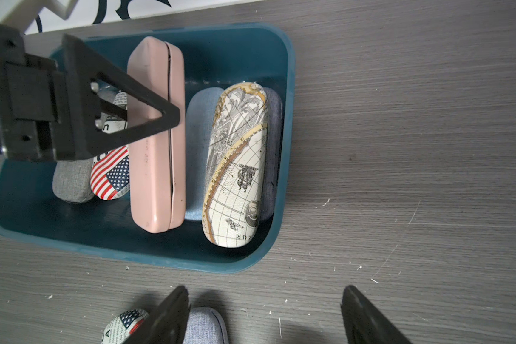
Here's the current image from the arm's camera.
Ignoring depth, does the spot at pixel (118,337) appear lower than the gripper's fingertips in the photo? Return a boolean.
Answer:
True
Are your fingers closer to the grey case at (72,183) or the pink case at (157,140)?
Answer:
pink case
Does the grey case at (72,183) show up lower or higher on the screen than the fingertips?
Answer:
Higher
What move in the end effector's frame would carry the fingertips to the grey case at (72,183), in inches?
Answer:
10.2 to the left, 1.2 down and 6.6 forward
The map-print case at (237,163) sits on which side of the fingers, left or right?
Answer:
left
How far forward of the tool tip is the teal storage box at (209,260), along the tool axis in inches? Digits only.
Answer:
2.7
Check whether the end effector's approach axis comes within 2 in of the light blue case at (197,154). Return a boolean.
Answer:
False
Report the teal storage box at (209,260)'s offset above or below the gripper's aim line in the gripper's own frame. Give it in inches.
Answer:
2.0 down
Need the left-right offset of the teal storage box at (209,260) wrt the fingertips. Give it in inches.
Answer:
2.1 to the left
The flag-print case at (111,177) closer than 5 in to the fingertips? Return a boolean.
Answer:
False
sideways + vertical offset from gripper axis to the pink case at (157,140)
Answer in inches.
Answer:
3.9 to the left and 1.5 up
